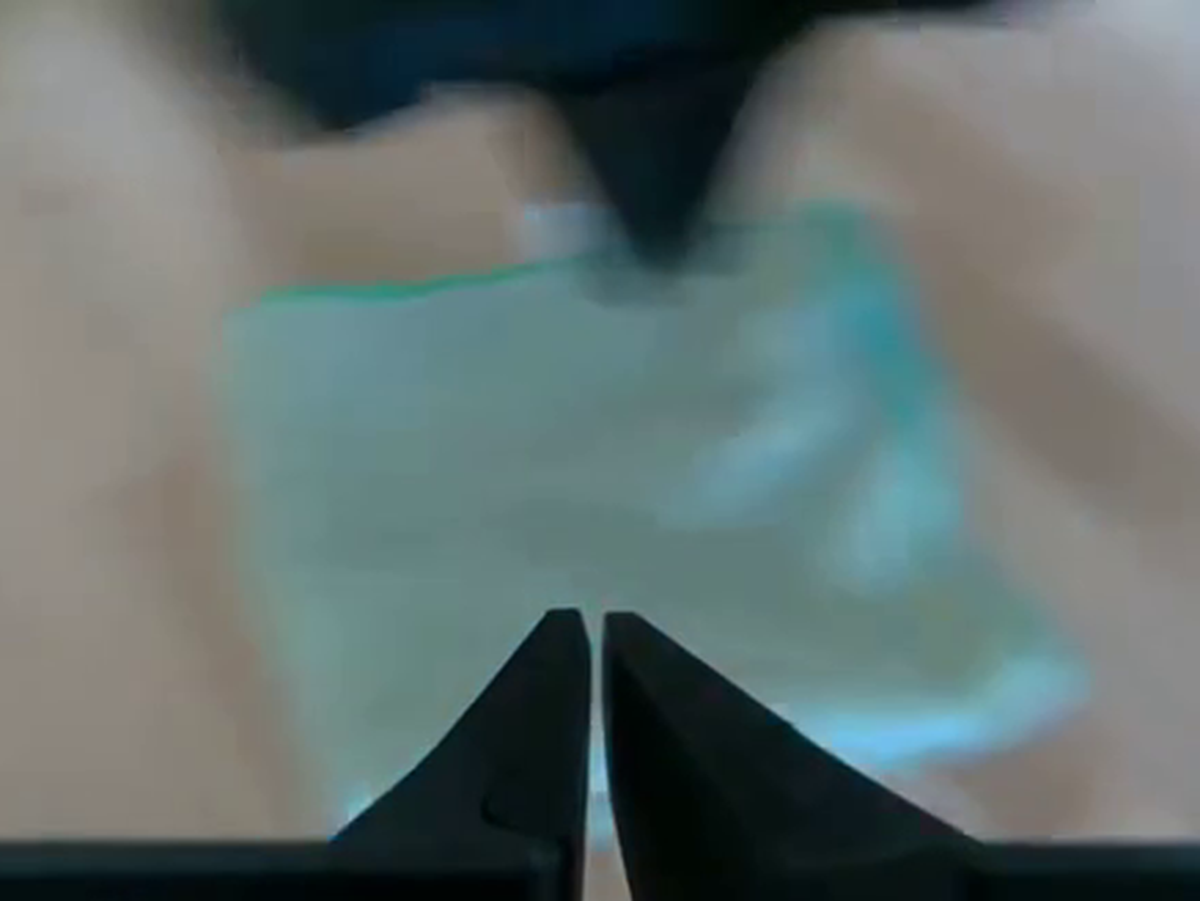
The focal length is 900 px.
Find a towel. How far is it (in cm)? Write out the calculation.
Location: (605, 471)
Opposite edges: (259, 582), (957, 476)
Size in the image = sqrt((957 - 259)**2 + (582 - 476)**2) = 706 px
True size ~ 21.5 cm
Depth = focal length * true size / size in the image = 900 * 21.5 / 706 = 27.4 cm
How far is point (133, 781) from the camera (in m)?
0.243
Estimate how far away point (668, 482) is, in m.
0.275
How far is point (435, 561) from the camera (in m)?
0.267
